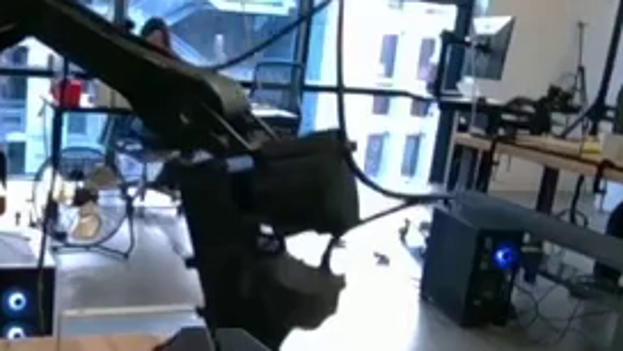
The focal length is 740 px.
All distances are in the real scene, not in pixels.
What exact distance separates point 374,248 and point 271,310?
430.4cm

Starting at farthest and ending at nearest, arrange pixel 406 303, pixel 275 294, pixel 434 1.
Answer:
pixel 434 1, pixel 406 303, pixel 275 294

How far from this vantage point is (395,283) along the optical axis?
4.262 m

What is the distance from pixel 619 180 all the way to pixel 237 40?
269.6 cm

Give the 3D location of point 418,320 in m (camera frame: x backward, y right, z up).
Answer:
(-3.762, 0.499, -0.707)

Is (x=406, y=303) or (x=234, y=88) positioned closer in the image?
(x=234, y=88)

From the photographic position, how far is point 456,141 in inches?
162.22

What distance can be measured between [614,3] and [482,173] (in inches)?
85.22

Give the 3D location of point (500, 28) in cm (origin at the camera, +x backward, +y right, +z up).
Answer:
(-467.2, 104.3, 82.7)

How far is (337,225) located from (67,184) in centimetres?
377.8

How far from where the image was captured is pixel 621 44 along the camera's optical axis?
5.249m

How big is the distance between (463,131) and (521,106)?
0.309m

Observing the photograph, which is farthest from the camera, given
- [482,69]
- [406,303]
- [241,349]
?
[482,69]

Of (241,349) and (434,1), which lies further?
(434,1)

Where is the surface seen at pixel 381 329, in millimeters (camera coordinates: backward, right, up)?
(-3590, 313, -723)

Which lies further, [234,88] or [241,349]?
[234,88]

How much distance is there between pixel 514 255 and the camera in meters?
3.785

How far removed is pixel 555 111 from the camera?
165.27 inches

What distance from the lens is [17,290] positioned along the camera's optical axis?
7.400ft

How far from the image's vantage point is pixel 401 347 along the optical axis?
340.6 cm

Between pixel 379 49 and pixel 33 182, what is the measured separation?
2679mm

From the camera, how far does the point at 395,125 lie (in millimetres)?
5578

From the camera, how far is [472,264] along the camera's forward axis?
3717 mm
